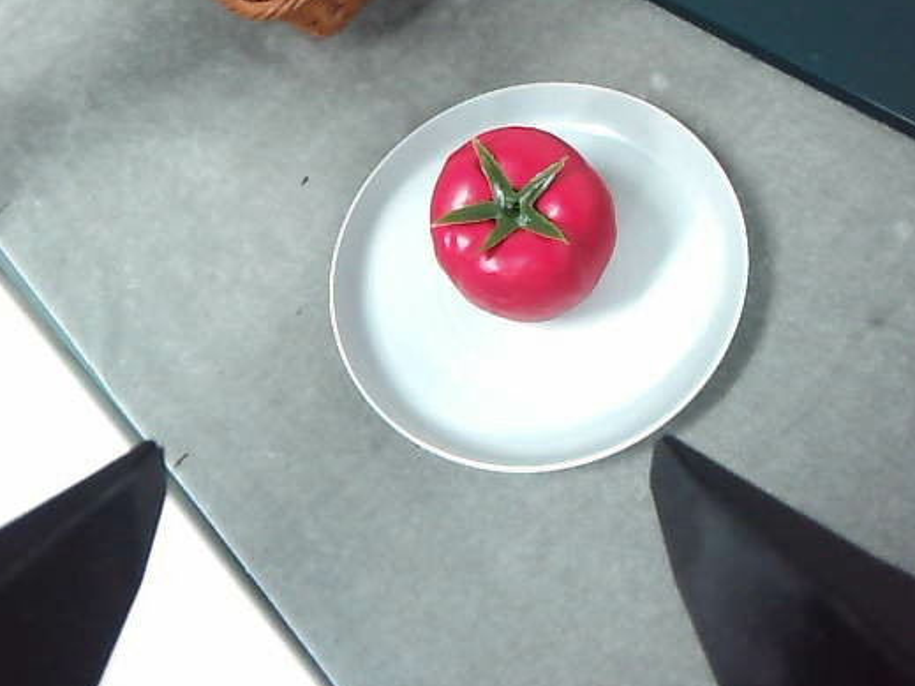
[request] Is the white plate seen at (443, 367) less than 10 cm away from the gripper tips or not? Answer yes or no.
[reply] no
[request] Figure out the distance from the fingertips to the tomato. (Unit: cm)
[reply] It measures 20.0 cm.
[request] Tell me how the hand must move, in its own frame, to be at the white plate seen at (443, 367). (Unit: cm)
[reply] Move 1.5 cm right, 10.0 cm down and 21.8 cm forward.
